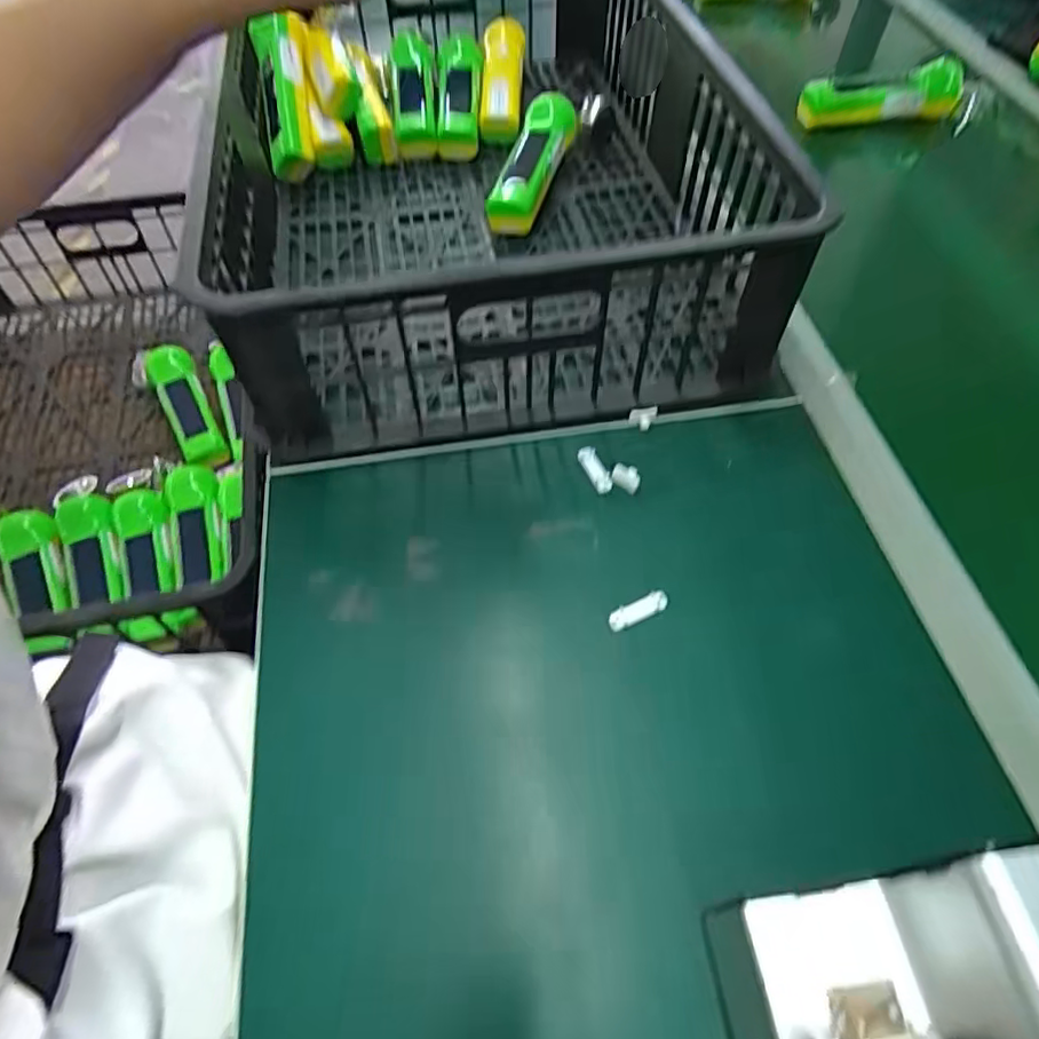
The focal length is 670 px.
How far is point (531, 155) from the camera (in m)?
0.620
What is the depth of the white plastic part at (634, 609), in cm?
40.3
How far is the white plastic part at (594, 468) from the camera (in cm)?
46.4
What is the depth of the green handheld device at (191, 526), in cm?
65.9
